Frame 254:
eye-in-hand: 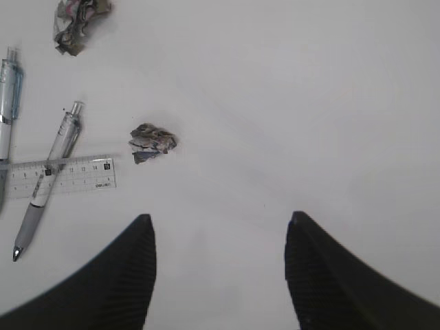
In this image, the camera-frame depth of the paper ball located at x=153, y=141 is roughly 27 cm.
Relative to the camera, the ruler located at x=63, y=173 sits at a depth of 29 cm.
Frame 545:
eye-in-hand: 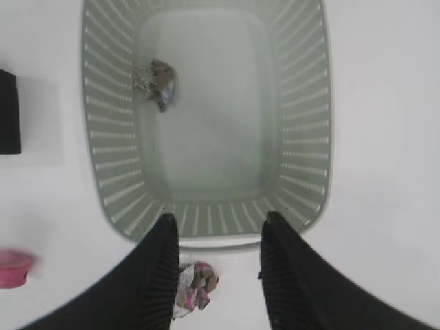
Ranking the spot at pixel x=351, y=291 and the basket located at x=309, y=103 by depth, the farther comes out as the basket located at x=309, y=103.
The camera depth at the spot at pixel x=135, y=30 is 28 cm.
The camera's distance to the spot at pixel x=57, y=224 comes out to 30 cm.
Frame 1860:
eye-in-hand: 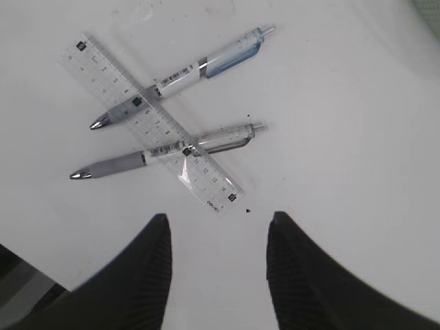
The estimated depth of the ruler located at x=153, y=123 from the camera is 24 cm.
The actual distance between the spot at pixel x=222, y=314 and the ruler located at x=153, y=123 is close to 17 cm.
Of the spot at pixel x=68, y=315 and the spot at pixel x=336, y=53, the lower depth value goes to the spot at pixel x=68, y=315.
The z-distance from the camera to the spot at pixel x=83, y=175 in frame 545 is 30 cm.
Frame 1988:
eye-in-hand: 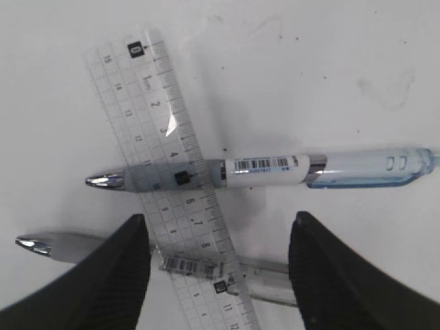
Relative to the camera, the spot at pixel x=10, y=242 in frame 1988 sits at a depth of 15 cm.
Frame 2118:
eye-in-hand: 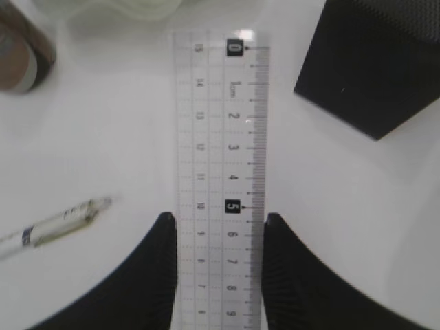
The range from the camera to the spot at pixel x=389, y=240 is 23 cm.
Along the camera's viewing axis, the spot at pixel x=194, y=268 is 11 cm out.
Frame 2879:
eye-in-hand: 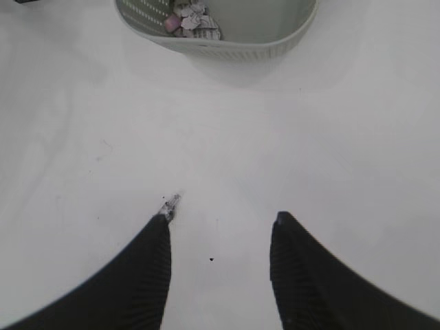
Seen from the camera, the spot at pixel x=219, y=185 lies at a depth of 33 cm.
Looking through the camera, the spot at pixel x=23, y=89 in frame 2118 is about 27 cm away.
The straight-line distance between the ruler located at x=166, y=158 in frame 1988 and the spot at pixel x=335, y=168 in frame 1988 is 7 cm.
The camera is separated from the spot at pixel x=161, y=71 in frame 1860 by 25 cm.
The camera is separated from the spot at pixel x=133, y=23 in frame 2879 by 26 cm.
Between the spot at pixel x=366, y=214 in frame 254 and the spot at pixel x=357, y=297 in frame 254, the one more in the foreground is the spot at pixel x=357, y=297 in frame 254.
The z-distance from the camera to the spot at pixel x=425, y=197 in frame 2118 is 23 cm.
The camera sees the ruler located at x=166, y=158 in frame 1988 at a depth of 13 cm.
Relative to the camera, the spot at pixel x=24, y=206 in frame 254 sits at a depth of 30 cm.
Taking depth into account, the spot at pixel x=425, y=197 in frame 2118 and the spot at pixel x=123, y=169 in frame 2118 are 22 cm apart.
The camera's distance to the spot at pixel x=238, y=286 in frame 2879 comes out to 33 cm.
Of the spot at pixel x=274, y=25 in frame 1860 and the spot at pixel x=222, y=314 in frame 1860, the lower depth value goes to the spot at pixel x=274, y=25 in frame 1860.
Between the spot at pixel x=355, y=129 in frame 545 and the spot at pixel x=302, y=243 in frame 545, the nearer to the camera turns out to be the spot at pixel x=302, y=243 in frame 545.
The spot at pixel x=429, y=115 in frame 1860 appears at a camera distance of 27 cm.
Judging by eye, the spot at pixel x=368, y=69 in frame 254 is 28 cm from the camera.
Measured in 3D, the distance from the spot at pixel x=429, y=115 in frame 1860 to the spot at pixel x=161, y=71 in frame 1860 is 21 cm.
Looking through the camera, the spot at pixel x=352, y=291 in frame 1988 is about 7 cm away.
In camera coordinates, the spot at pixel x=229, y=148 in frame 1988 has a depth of 14 cm.
